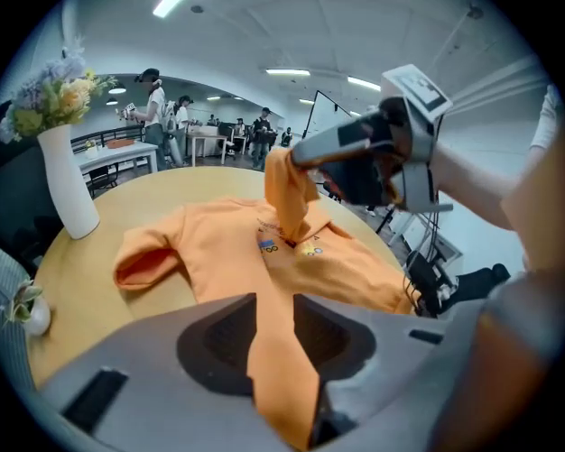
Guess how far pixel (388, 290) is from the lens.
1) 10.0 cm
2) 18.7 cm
2
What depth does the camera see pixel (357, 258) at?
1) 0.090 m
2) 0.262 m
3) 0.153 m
2
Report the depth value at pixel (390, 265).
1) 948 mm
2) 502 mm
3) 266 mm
3
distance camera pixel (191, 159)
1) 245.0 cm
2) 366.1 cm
1
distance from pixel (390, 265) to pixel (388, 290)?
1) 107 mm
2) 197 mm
1
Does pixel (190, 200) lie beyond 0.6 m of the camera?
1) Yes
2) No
2
